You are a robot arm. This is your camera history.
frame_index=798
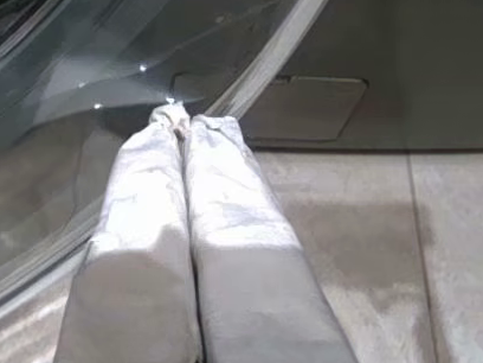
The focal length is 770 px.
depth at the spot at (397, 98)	73cm
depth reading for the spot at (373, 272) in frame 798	79cm
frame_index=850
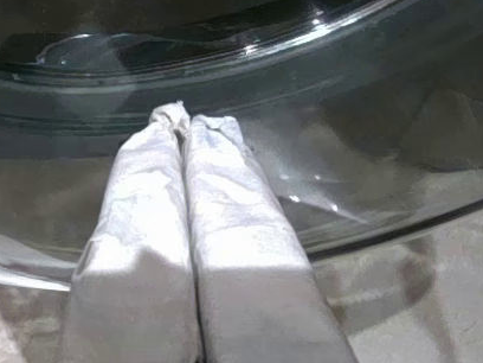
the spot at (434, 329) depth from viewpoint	78cm
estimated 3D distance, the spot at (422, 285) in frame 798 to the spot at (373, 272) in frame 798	5cm
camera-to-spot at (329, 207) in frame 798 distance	81cm
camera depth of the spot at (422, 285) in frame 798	79cm
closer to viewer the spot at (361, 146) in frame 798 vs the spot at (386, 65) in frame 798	the spot at (386, 65) in frame 798
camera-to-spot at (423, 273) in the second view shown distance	80cm
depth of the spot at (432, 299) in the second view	79cm
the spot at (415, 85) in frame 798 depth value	72cm
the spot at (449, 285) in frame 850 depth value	80cm
